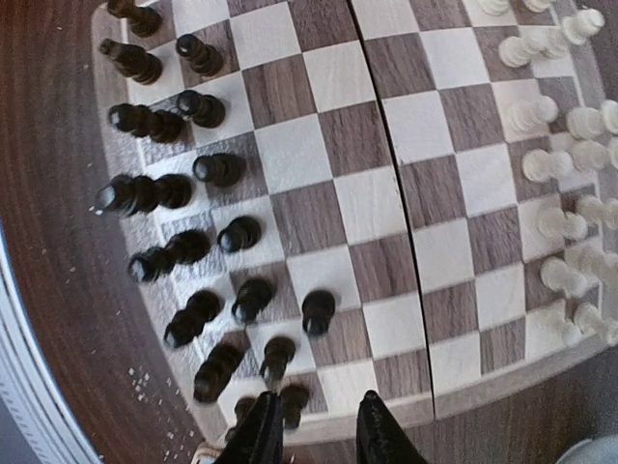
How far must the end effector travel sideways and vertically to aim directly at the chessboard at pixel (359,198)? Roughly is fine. 2 cm to the right, then 4 cm up
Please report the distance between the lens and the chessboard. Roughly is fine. approx. 15 cm
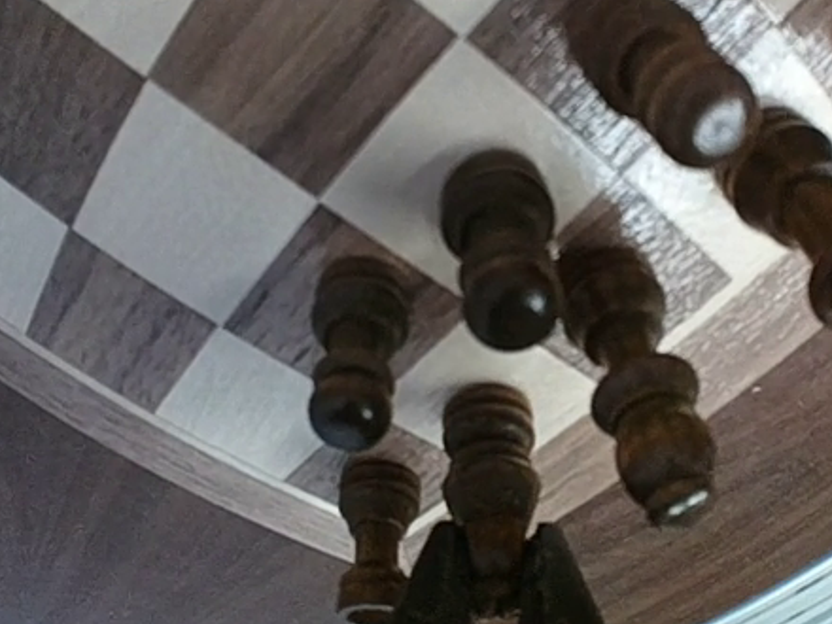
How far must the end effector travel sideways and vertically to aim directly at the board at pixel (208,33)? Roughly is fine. 4 cm to the left, then 8 cm up
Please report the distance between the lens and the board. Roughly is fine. approx. 7 cm
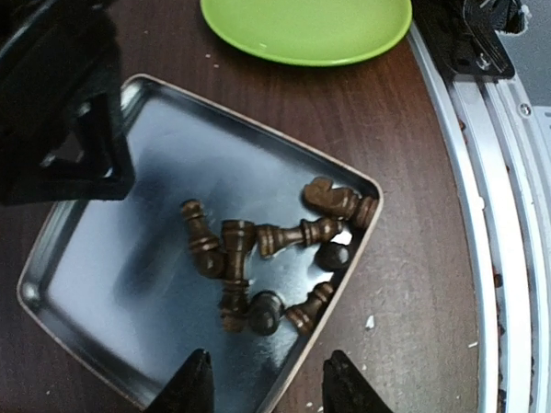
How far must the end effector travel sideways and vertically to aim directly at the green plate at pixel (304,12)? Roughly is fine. 3 cm to the right, then 13 cm up
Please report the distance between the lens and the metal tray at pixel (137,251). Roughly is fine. approx. 16 cm
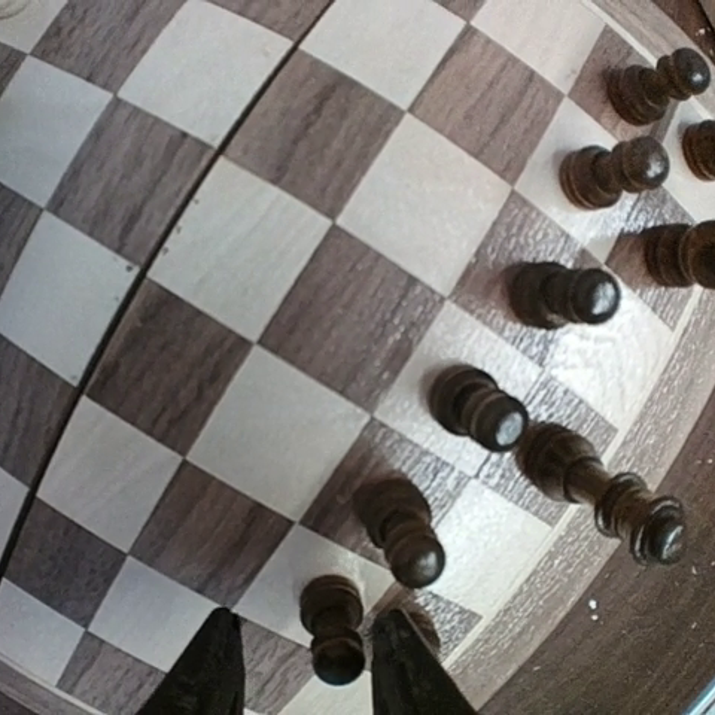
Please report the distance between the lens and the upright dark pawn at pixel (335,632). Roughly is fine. approx. 10 cm
